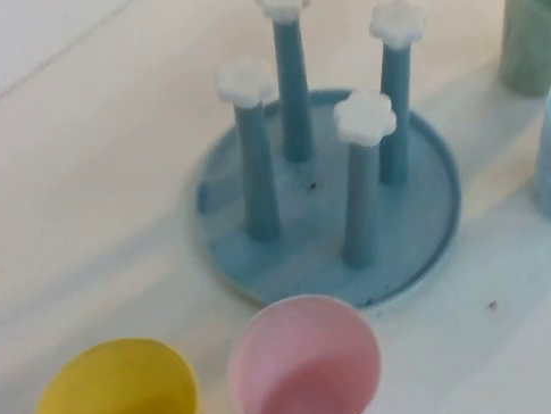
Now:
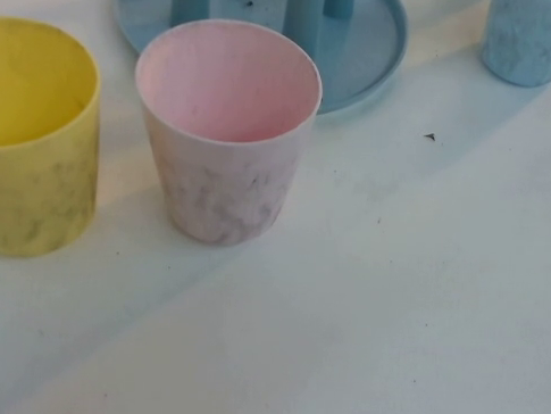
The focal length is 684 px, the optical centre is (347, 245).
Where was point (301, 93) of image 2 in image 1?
[364, 352]
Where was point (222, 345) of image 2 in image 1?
out of view
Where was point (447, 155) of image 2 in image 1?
[512, 321]
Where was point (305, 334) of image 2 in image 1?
out of view
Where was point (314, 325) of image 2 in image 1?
out of view
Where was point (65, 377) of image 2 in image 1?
out of view
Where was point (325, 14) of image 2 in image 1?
[380, 181]
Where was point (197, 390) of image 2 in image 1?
out of view
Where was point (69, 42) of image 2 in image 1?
[166, 351]
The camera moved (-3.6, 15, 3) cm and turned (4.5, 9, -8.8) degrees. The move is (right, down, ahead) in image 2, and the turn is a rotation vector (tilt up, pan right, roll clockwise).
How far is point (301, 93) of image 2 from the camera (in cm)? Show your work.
Same point in image 1: (364, 352)
Lens distortion: small
Without the rotation = (364, 352) rotated by (-4.5, -9, 8.8) degrees = (234, 402)
Shift in y = 402 - 93 = 309 px
Pixels from centre = 402 - 245 = 157 px
Depth = (focal length * move down - pixels from centre * move ahead) / shift = (684 * 15 - 157 * 3) / 309 = (10260 - 471) / 309 = 9789 / 309 = 31.7 cm
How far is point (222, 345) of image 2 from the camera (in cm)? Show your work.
Same point in image 1: out of view, so can't triangulate
Depth ≈ 32.1 cm
